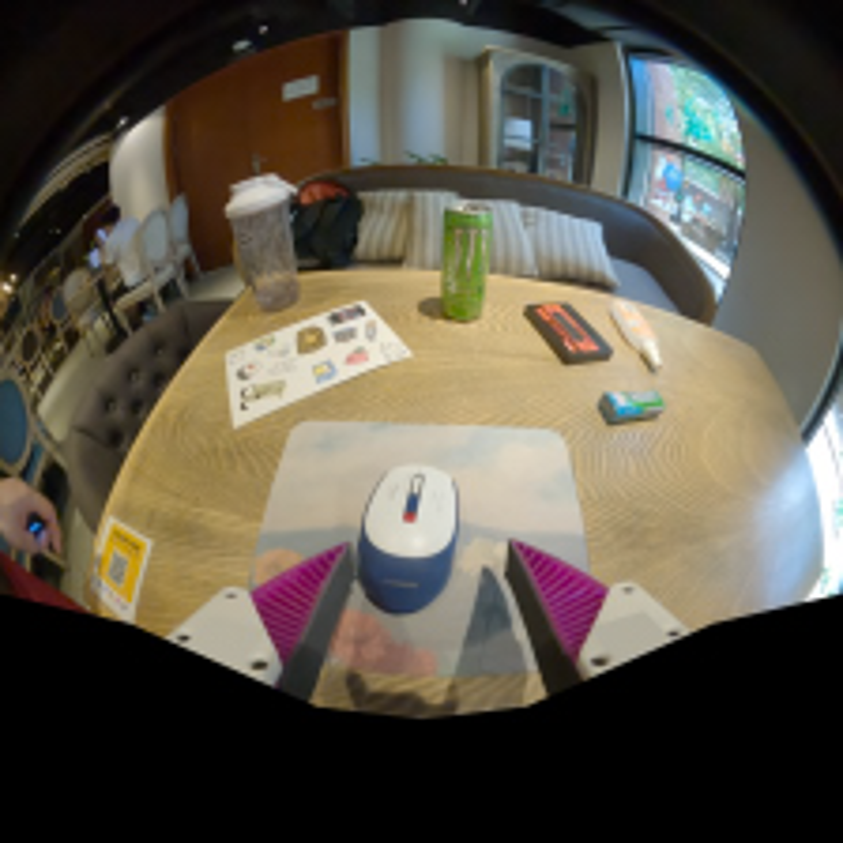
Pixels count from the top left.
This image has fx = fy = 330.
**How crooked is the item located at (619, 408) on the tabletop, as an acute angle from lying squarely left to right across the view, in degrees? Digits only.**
1

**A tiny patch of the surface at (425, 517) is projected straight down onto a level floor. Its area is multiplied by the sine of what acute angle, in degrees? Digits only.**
70

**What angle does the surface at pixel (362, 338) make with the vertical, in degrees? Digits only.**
89

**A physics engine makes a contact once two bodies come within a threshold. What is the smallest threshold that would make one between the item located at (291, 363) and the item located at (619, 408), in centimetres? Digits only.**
22.1

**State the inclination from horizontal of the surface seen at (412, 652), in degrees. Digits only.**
1

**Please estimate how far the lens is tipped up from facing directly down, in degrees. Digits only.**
40

